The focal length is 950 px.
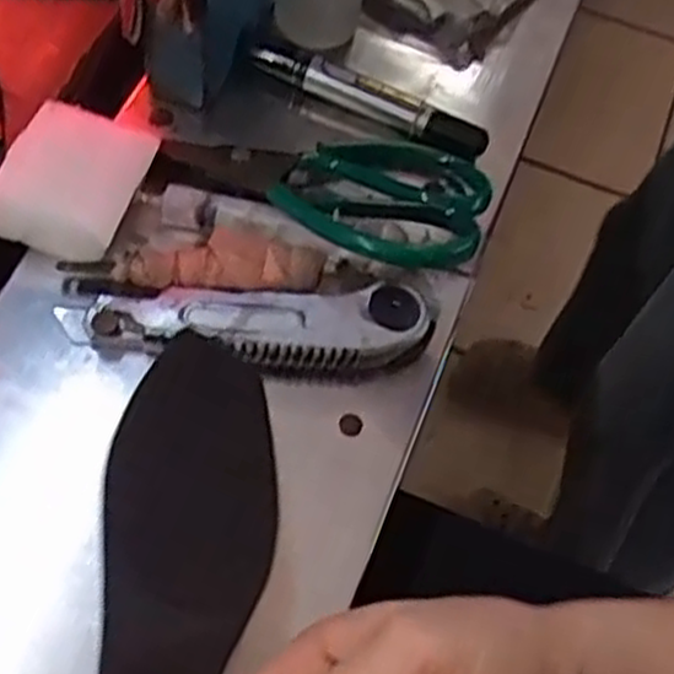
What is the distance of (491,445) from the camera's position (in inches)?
51.36

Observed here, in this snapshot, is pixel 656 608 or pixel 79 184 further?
pixel 79 184

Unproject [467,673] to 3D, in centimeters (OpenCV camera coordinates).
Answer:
(3.7, 9.7, 27.3)

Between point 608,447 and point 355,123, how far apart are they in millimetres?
536

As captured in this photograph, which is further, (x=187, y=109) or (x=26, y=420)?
(x=187, y=109)

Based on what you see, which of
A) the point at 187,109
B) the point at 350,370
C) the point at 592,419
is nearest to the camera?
the point at 350,370

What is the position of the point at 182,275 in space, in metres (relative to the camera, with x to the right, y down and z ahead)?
(-0.070, -0.028, 0.427)

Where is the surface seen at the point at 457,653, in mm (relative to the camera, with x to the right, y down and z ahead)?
(34, 91, 273)

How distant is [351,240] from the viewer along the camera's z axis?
1.399 feet

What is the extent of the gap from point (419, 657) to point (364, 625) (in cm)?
3.2

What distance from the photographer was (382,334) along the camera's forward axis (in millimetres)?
424

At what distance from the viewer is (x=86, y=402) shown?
40.1 centimetres

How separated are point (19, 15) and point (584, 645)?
1.476 ft

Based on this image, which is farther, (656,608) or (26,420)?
(26,420)

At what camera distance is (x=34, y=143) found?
1.446 feet

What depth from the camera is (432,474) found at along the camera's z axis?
1326 millimetres

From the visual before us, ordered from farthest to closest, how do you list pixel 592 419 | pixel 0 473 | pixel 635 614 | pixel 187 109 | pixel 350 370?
pixel 592 419, pixel 187 109, pixel 350 370, pixel 0 473, pixel 635 614

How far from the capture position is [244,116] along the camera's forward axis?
0.547 metres

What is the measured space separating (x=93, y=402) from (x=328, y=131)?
217mm

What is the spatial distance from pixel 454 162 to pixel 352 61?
0.308 feet

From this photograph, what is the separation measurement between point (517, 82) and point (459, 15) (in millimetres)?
56

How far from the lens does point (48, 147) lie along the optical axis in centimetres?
44.1

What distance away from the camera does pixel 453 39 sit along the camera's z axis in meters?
0.546
